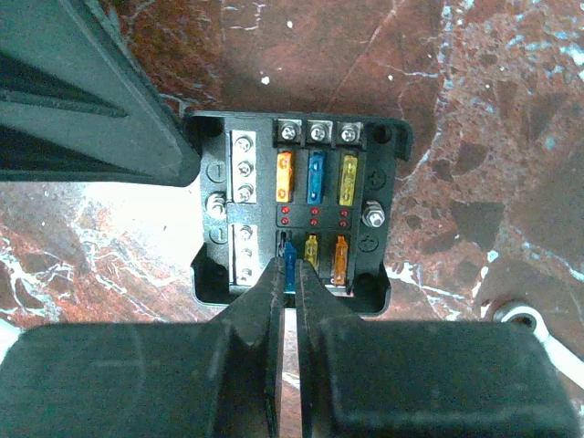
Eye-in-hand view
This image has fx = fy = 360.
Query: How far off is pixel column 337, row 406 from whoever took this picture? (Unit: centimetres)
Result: Approximately 3.0 cm.
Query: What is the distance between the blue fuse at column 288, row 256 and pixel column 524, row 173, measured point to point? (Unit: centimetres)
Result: Approximately 11.6 cm.
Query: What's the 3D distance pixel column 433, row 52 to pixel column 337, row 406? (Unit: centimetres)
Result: Approximately 15.9 cm.
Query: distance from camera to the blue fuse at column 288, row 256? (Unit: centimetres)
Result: Approximately 15.4 cm.
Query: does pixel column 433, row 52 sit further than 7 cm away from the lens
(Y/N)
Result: Y.
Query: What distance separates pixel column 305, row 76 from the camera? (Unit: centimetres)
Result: Approximately 15.7 cm.
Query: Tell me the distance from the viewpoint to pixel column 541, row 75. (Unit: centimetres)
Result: Approximately 15.1 cm.
